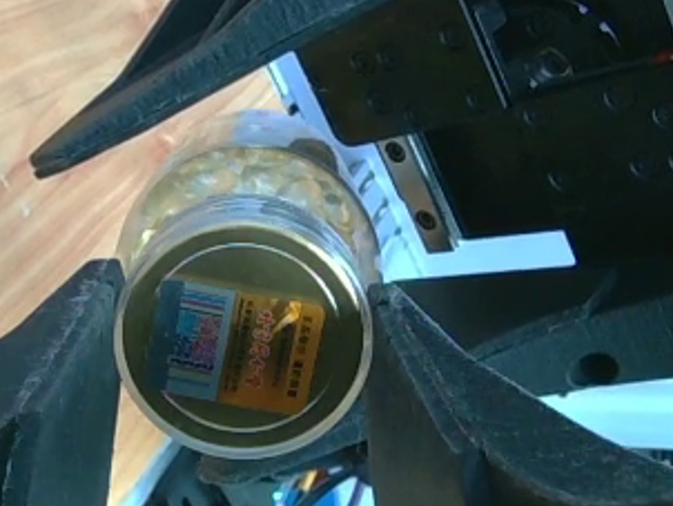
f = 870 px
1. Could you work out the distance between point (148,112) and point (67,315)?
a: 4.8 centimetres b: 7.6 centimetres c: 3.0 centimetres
a
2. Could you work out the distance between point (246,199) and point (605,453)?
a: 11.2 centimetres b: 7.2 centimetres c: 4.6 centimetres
b
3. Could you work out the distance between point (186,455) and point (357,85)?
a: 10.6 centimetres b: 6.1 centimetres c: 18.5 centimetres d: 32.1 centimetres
d
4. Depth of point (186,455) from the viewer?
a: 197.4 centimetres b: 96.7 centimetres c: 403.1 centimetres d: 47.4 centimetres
d
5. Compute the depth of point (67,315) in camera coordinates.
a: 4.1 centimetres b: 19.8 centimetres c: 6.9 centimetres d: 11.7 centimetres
d
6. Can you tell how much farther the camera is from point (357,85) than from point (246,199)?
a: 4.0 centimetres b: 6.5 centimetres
b
